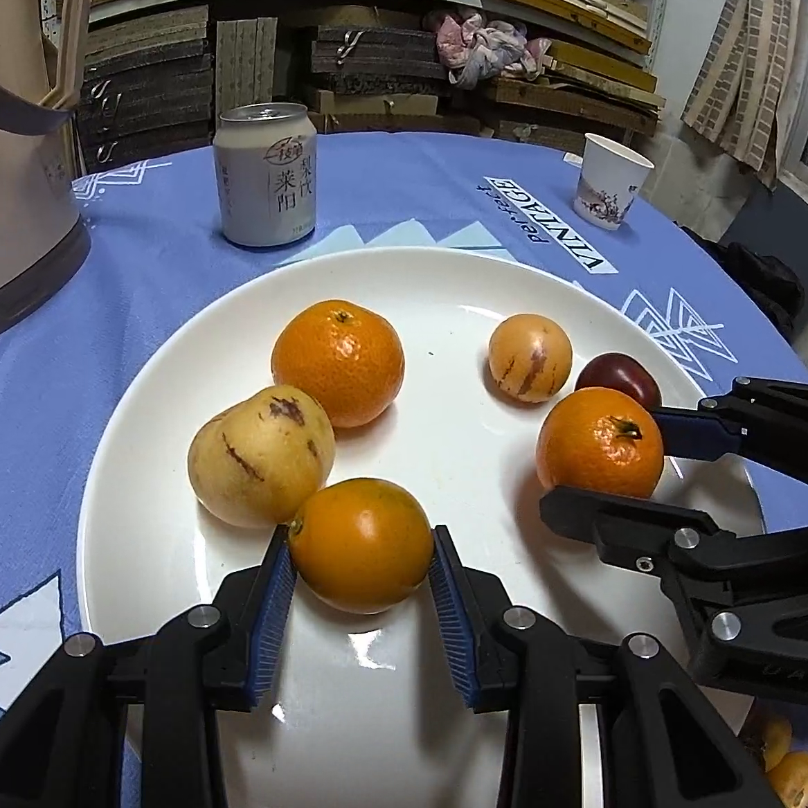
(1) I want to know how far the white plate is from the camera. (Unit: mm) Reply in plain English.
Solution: The camera is 98 millimetres from the white plate.
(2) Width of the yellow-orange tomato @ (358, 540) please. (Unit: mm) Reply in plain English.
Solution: Roughly 37 millimetres.
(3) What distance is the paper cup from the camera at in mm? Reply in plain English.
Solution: Depth: 285 millimetres.
